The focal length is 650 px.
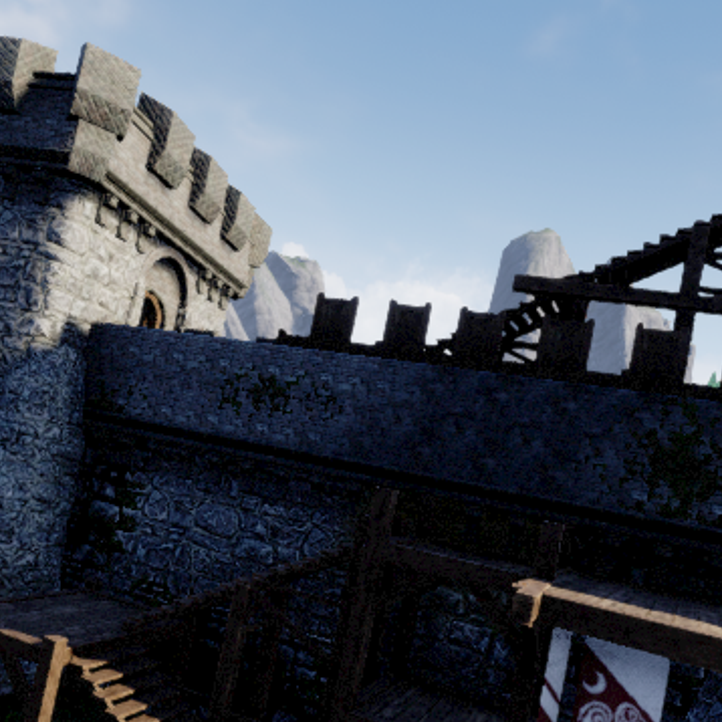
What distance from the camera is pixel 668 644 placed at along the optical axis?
300 inches

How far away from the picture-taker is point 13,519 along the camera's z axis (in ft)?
53.3

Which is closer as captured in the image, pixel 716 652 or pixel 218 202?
pixel 716 652

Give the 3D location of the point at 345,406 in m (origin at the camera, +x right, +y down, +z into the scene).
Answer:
(-0.33, 1.18, 15.60)

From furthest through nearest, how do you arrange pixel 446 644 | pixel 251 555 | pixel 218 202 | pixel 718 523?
pixel 218 202 > pixel 251 555 > pixel 446 644 > pixel 718 523

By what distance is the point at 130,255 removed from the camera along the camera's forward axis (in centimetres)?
2067

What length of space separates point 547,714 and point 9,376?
15.6 m

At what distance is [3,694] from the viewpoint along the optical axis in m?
15.6

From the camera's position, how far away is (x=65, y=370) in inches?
705

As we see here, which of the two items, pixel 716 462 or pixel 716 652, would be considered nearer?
pixel 716 652

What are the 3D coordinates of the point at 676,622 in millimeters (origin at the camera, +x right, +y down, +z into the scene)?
(4334, 3589, 8251)

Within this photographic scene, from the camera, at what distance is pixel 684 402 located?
42.0 feet

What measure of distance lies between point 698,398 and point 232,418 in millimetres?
11036

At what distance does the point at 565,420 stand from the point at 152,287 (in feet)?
49.3

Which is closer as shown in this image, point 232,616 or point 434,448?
point 232,616

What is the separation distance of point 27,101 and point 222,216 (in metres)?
7.62

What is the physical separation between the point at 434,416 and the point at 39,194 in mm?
12225

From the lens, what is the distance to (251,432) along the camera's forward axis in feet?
53.8

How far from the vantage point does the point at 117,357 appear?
18.6m

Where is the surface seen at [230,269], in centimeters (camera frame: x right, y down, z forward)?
(-501, -339, 2619)

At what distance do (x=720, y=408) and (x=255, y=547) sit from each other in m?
11.2

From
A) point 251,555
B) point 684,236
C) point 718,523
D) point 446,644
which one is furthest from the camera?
point 251,555

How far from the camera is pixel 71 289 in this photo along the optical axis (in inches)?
721
